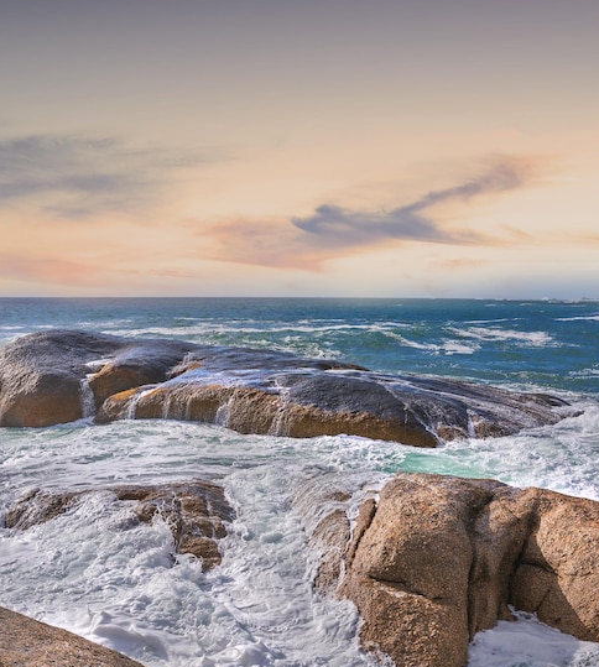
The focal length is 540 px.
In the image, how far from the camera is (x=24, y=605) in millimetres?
5635

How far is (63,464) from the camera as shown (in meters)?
10.4

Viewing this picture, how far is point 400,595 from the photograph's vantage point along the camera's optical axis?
5.42m

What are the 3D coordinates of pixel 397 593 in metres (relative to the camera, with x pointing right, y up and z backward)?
(1.01, -2.66, -5.45)

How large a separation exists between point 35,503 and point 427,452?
7.44 m

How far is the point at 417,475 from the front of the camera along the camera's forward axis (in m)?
7.02

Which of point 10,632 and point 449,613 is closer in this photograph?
point 10,632

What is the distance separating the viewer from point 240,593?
6.06 metres

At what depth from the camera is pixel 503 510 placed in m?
6.37

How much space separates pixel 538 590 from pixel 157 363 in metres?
13.4

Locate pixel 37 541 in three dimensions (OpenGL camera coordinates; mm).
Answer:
(-3458, -2755, -7104)

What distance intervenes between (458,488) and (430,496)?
58 centimetres

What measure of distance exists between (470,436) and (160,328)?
4529 cm

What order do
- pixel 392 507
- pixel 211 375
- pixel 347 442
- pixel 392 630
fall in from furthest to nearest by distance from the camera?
pixel 211 375 > pixel 347 442 > pixel 392 507 > pixel 392 630

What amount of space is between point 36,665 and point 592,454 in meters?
11.2

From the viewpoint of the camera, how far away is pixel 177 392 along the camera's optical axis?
14.2m

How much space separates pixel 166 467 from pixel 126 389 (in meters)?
5.99

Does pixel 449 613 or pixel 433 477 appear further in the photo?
pixel 433 477

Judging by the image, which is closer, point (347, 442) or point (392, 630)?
point (392, 630)

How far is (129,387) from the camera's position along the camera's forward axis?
1542 cm

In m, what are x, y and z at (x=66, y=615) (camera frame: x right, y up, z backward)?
(-2.36, -2.86, -5.43)

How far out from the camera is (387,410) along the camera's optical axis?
501 inches

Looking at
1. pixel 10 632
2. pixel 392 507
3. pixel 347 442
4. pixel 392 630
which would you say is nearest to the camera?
pixel 10 632
